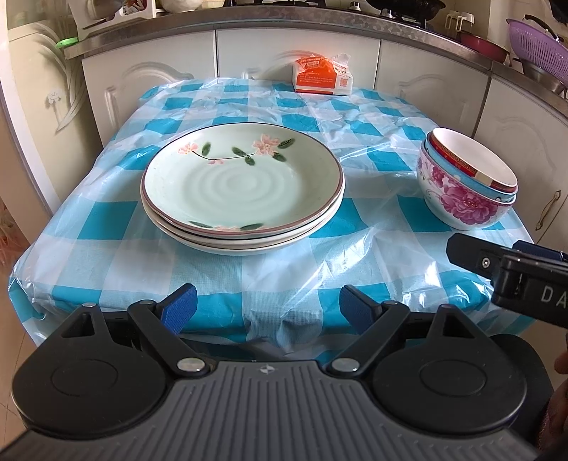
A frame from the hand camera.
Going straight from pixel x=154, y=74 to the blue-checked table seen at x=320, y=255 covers 24 inches.
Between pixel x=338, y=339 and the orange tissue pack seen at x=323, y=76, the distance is 19 inches.
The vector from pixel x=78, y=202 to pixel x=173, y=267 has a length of 6 inches.
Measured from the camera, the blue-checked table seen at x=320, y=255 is 8 inches away.
